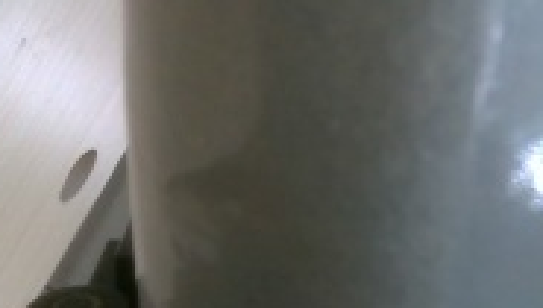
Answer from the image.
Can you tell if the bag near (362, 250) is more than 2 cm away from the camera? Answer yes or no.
yes
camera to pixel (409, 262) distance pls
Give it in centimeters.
6 cm
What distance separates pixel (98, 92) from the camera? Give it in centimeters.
46 cm
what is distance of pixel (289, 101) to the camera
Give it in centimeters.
5 cm
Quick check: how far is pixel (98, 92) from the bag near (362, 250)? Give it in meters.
0.43 m
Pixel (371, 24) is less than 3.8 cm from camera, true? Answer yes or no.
no
